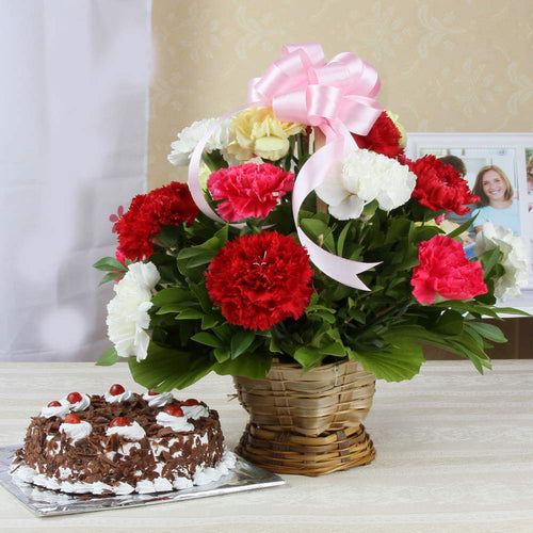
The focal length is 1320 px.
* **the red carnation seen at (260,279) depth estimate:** 88 centimetres.
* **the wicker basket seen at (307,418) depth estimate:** 98 centimetres.
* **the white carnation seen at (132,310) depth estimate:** 93 centimetres.
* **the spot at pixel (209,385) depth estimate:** 133 centimetres.
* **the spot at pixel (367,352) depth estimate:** 95 centimetres.
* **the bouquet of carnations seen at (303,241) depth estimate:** 92 centimetres.
